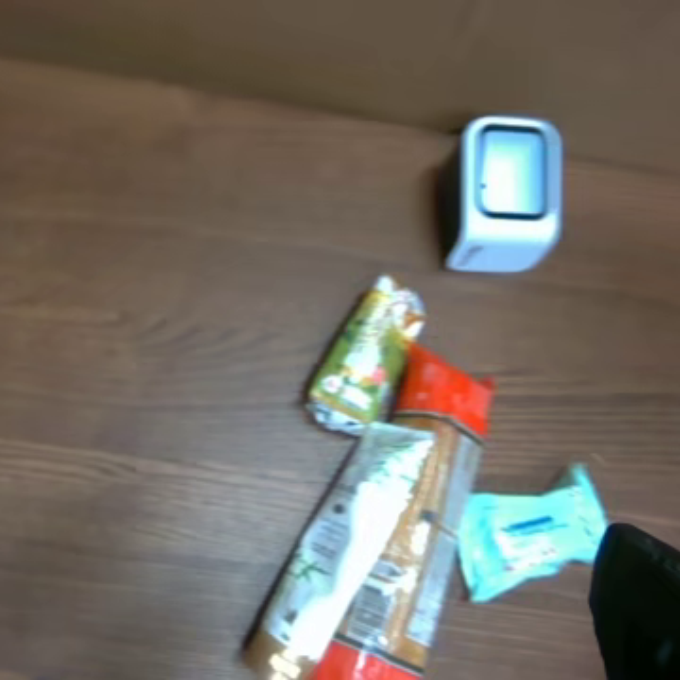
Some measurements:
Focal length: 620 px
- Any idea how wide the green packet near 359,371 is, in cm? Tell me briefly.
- In reality, the green packet near 359,371 is 6.2 centimetres wide.
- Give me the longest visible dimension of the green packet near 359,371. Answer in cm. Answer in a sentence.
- Lengthwise, the green packet near 359,371 comes in at around 13.9 centimetres.
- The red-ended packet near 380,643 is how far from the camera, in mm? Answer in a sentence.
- From the viewpoint of this photo, the red-ended packet near 380,643 is 429 millimetres away.
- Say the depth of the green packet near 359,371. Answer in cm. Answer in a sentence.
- The green packet near 359,371 is at a depth of 49.8 centimetres.
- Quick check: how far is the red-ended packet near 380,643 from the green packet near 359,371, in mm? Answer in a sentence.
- The distance of the red-ended packet near 380,643 from the green packet near 359,371 is about 200 millimetres.
